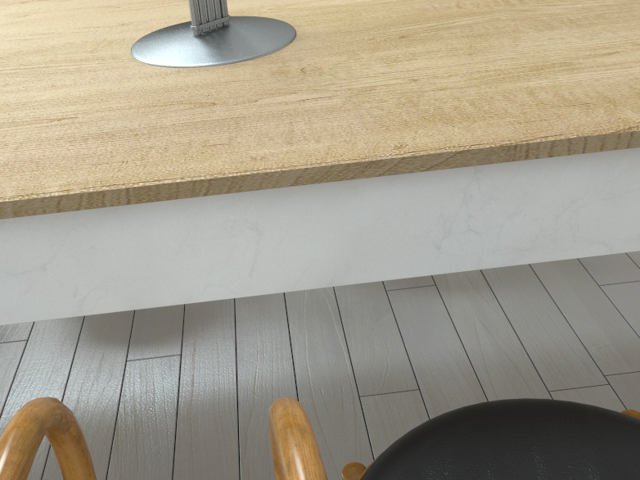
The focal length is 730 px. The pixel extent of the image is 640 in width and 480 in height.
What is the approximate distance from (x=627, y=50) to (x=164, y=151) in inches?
24.6

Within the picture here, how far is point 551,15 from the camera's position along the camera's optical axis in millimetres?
1131

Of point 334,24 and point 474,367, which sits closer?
point 334,24

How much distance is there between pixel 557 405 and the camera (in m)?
0.86

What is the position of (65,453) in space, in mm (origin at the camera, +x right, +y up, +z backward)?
(-252, -211, -715)

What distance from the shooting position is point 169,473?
1427 mm

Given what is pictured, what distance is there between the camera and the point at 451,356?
1669 millimetres

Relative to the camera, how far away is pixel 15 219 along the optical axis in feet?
2.56

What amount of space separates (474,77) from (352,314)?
3.23 ft

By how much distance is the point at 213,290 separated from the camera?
2.82 feet

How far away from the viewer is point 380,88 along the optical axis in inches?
35.9

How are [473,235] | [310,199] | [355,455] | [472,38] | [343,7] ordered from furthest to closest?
[355,455] → [343,7] → [472,38] → [473,235] → [310,199]

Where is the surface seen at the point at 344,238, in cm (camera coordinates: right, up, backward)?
(3, 0, -84)

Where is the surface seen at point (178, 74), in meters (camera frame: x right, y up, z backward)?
(-0.20, 0.23, -1.01)

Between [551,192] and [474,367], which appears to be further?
[474,367]

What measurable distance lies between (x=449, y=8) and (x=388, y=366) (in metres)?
0.81

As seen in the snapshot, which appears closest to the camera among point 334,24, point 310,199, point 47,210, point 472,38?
point 47,210

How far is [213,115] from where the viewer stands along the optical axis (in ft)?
2.86

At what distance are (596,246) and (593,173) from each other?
102 millimetres

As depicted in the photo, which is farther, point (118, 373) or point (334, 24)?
point (118, 373)

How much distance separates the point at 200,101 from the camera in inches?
36.0

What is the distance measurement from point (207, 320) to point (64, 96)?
952 mm

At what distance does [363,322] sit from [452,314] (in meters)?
0.22
